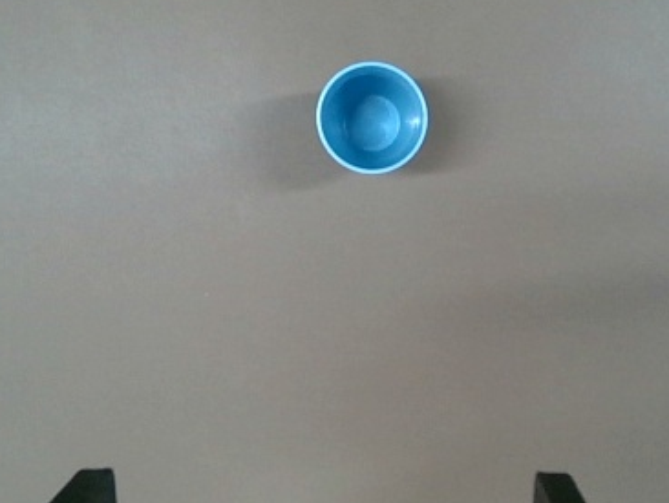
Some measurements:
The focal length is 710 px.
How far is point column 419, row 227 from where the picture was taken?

60.5 cm.

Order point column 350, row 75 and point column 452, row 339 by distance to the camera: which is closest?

Point column 350, row 75.

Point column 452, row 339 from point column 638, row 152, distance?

22.5 cm.

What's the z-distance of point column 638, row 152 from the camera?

58.8 cm.

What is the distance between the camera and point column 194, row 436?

63.9 cm.

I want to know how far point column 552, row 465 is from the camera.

63.1 cm.

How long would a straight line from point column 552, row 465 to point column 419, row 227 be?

24.9 cm.

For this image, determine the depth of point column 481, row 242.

60.5 cm.

